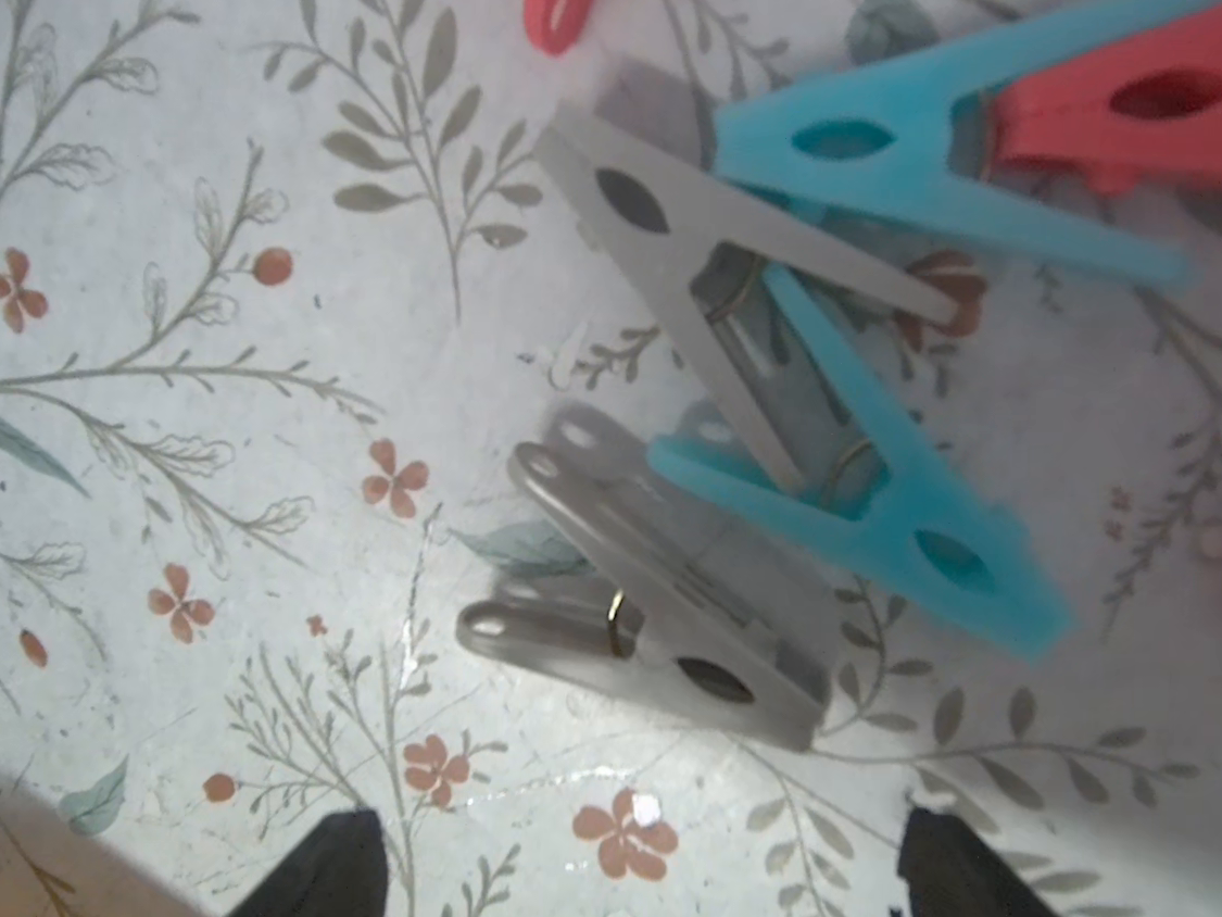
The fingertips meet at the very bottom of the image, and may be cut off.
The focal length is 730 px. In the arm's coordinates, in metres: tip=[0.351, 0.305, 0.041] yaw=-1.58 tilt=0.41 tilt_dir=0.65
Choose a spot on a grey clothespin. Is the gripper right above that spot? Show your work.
Grey clothespin: at (654, 642)
Where the gripper would land: (681, 757)
Gap right in the picture ≈ -0.001 m
Gap up in the picture ≈ 0.023 m
Picture right, in the arm's axes = (cos(yaw), sin(yaw)) = (cos(-1.58), sin(-1.58)) = (-0.009, -1.000)
Picture up, in the arm's axes = (-sin(yaw), cos(yaw)) = (1.000, -0.009)
Move = gap right × picture right + gap up × picture up = -0.001 × (-0.009, -1.000) + 0.023 × (1.000, -0.009) = (0.023, 0.001) m
Target = tip + move = (0.351, 0.305) + (0.023, 0.001) = (0.374, 0.306) m
Length of the move = √(0.023² + 0.001²) = 0.023 m
Lined up (within 0.02 m)? 0.023 ≥ 0.02, so no
